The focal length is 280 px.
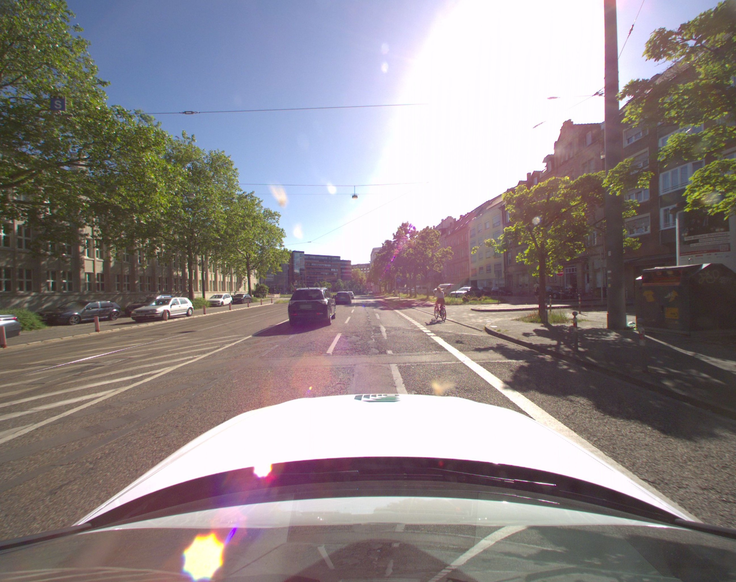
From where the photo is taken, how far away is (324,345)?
7.86 metres

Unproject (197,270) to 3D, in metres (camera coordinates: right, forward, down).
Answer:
(-30.14, 47.32, -3.20)

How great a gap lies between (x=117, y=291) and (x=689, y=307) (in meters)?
45.1

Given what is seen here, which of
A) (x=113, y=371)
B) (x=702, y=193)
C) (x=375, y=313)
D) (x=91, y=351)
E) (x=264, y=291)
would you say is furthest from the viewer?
(x=264, y=291)

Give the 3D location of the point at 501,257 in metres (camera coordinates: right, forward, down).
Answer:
(22.12, 47.44, -5.41)

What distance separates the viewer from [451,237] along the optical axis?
70479 millimetres

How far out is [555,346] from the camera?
6.81 meters

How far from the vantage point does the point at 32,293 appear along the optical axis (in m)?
23.5

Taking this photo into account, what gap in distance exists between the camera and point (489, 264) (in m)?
51.9

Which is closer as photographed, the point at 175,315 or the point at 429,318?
the point at 429,318

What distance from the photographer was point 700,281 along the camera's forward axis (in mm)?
6751

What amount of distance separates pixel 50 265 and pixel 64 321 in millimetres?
14550

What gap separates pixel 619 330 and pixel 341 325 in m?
9.59

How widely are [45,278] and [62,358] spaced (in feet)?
88.5

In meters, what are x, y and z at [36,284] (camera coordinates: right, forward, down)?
(-29.10, 23.81, -0.38)

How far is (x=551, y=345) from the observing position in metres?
6.98

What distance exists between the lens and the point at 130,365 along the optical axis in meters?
6.28

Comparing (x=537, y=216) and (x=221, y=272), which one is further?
(x=221, y=272)

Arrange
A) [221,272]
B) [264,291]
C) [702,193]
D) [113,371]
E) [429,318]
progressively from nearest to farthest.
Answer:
[113,371] < [702,193] < [429,318] < [221,272] < [264,291]

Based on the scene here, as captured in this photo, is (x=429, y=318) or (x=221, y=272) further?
(x=221, y=272)

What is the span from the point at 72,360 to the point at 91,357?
35 centimetres

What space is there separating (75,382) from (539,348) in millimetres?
9956

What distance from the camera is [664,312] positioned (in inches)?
284
